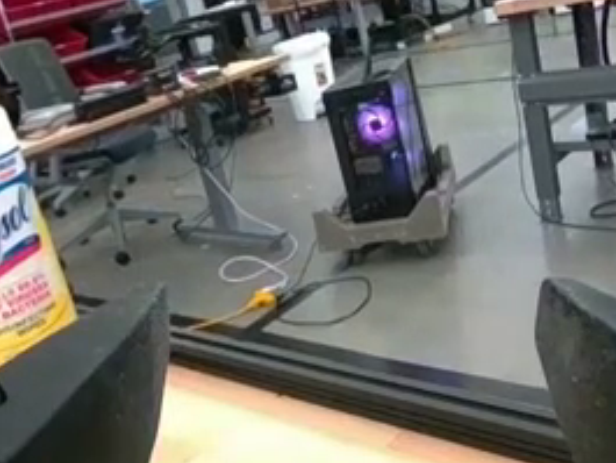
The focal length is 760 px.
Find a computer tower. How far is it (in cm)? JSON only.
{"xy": [375, 115], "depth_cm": 250.7}
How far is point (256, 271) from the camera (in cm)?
285.9
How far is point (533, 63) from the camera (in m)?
2.34
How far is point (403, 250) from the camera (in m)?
2.68
